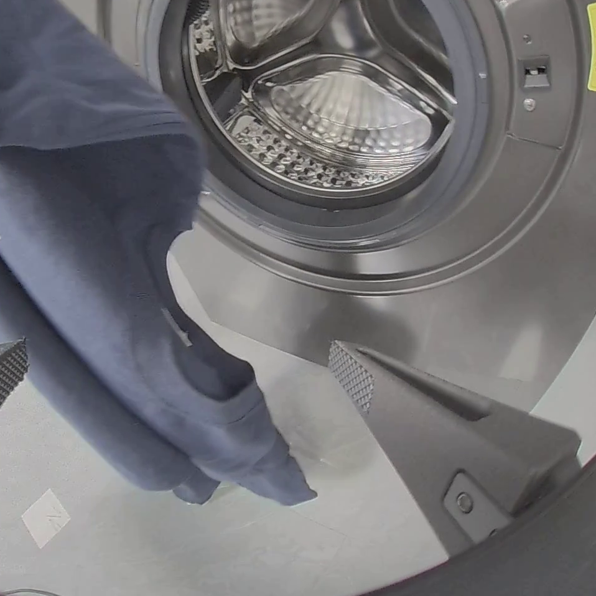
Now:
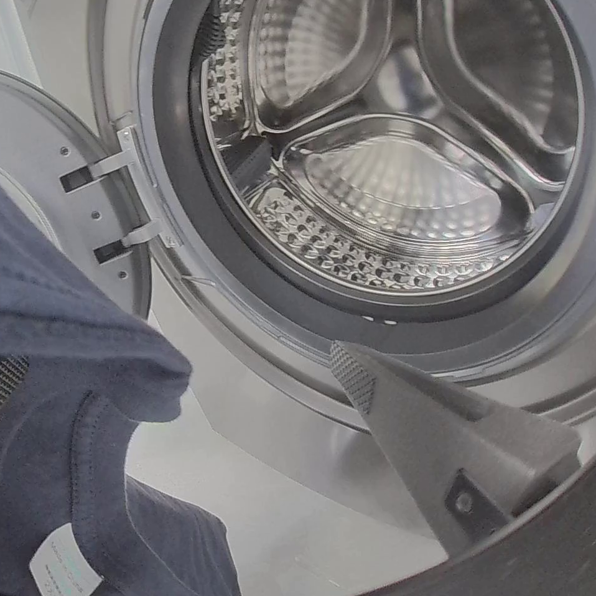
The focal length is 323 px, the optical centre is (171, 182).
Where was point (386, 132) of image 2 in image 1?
[338, 68]
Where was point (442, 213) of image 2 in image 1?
[386, 132]
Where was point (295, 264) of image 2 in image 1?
[266, 173]
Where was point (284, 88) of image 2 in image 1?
[251, 29]
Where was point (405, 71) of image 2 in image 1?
[353, 17]
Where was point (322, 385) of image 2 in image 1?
[294, 261]
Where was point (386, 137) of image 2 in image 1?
[338, 72]
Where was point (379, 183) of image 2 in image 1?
[334, 109]
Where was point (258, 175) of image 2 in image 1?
[232, 105]
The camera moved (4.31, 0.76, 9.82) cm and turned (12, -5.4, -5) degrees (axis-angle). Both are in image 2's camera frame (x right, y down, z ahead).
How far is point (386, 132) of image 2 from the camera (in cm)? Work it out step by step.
In image 1: (338, 68)
Lens distortion: too large to triangulate
Depth by eye ≈ 39.7 cm
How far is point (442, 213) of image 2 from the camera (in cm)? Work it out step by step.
In image 1: (386, 132)
Lens distortion: too large to triangulate
Depth by eye ≈ 35.4 cm
